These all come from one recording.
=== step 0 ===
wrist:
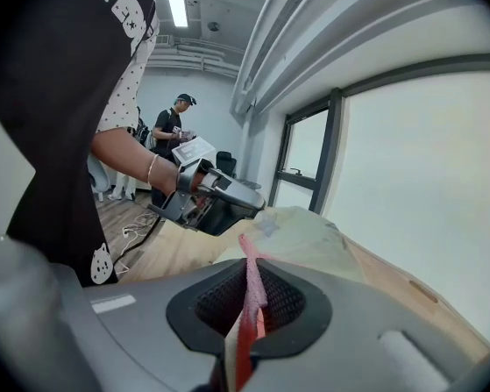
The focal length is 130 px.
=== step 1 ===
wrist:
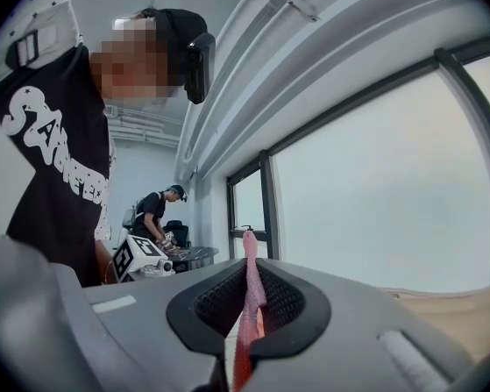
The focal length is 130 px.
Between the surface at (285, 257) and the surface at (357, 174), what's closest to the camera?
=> surface at (357, 174)
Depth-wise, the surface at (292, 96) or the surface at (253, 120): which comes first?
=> surface at (292, 96)
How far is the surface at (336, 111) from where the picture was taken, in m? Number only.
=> 0.68
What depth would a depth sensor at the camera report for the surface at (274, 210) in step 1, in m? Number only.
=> 1.22
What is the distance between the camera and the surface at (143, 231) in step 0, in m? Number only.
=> 1.34
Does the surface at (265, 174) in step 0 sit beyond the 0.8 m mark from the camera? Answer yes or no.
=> yes
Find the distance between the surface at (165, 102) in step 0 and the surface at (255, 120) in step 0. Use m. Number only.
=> 1.81
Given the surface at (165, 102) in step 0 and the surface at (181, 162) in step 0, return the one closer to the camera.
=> surface at (181, 162) in step 0
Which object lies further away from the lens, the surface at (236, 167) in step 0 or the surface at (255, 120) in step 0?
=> surface at (236, 167) in step 0
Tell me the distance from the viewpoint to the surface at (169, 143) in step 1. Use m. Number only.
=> 2.36
